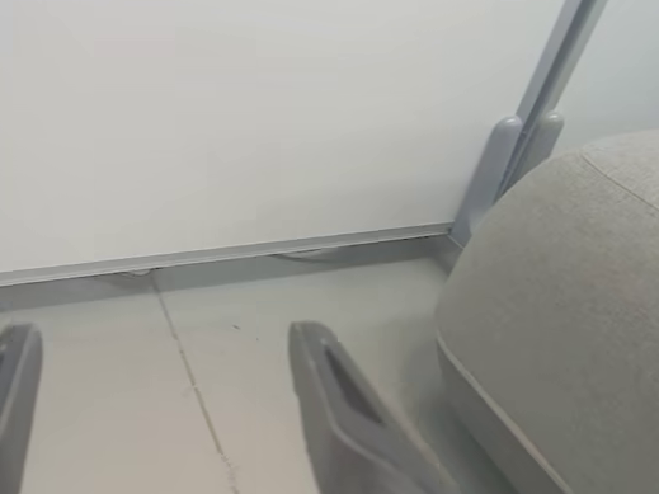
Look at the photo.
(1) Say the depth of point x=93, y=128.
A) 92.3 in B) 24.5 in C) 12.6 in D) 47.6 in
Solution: B
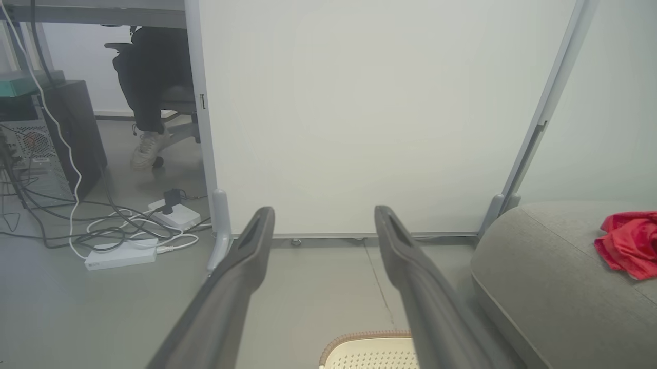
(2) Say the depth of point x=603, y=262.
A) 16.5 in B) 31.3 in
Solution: A
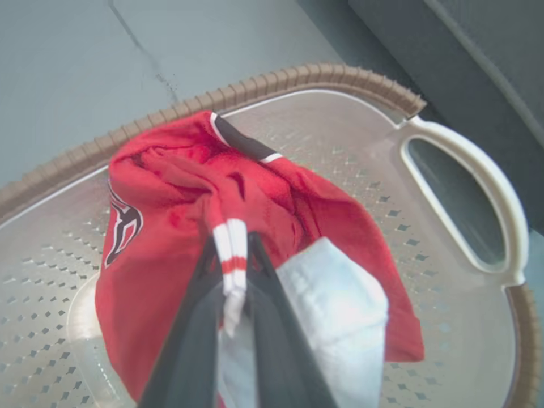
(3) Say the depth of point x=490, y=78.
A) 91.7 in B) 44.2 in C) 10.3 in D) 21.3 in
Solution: C
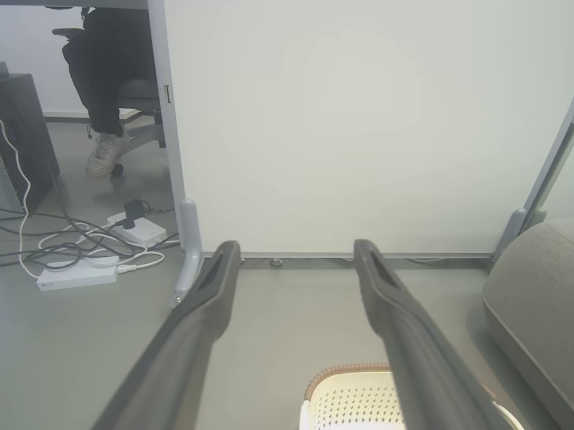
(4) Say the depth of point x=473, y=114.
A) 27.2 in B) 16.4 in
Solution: A
